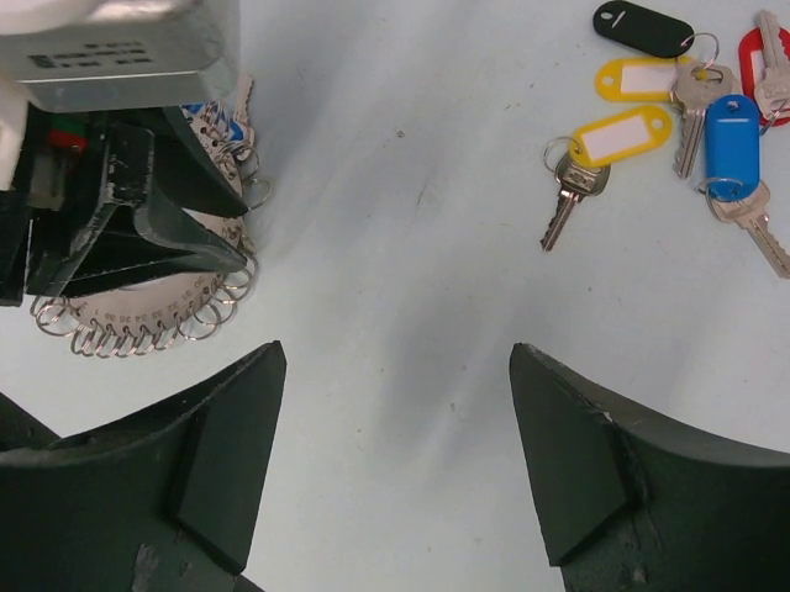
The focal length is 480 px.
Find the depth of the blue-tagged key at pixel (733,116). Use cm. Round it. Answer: Around 22 centimeters.
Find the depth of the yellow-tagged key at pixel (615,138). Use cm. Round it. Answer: Around 23 centimeters.
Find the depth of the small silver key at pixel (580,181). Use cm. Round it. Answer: Around 23 centimeters.
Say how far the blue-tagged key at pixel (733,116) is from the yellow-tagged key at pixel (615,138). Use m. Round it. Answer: Approximately 0.05 meters.
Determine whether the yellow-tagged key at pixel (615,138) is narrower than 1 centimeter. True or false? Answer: false
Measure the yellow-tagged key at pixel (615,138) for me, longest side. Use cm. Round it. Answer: Roughly 5 centimeters at its longest.
